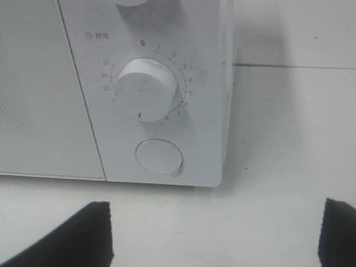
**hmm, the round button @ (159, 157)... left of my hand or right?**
left

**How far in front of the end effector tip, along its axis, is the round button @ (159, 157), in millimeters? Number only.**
155

